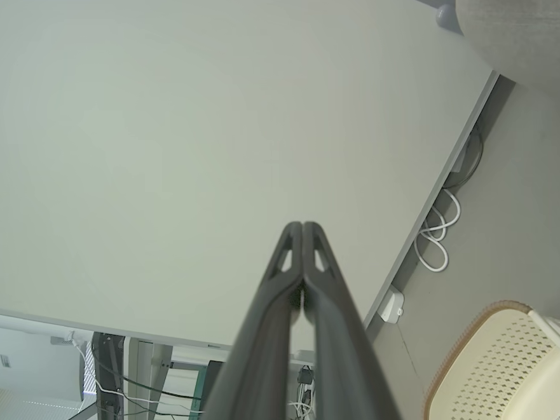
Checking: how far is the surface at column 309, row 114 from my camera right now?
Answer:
623 mm
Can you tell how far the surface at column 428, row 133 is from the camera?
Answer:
643 mm
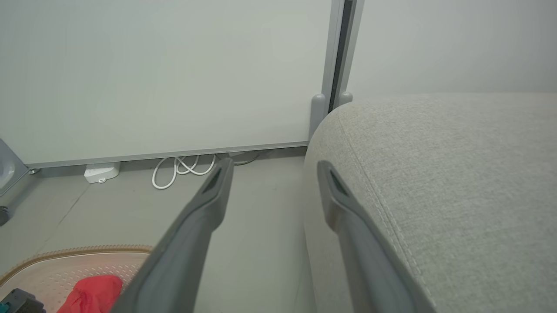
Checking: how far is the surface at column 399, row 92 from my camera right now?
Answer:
607 mm
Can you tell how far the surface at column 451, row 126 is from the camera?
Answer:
234 mm
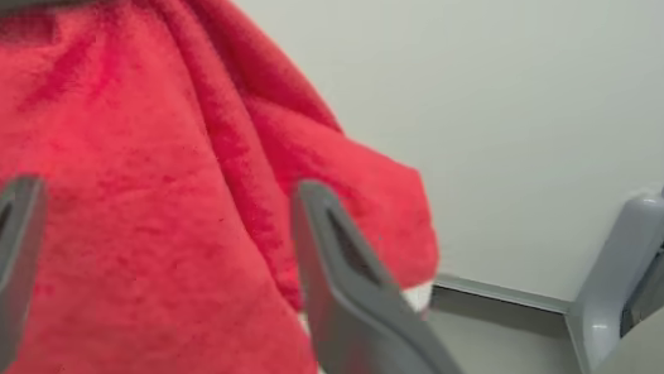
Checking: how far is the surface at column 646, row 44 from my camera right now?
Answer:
622 mm
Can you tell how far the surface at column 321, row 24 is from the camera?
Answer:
635 mm
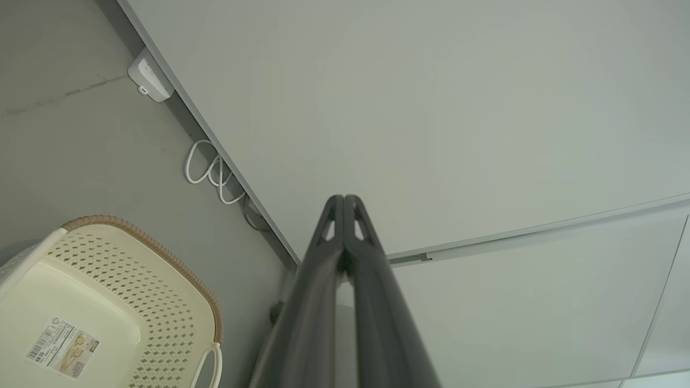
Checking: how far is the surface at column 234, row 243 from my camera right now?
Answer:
782 mm
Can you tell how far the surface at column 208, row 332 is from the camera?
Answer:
464 mm
